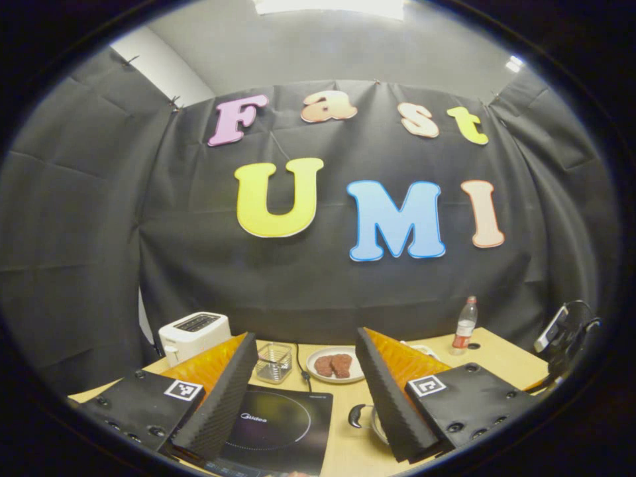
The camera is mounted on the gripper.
Distance of the surface at (158, 258) from the lens?
(A) 73.7 centimeters
(B) 241.5 centimeters
(C) 40.7 centimeters
(D) 133.4 centimeters
A
How far off is the surface at (444, 194) from whoever took this picture?
(A) 39.1 centimeters
(B) 73.0 centimeters
B
How far off is the surface at (188, 311) from the surface at (375, 151)?
(A) 109.0 centimeters
(B) 172.6 centimeters
A
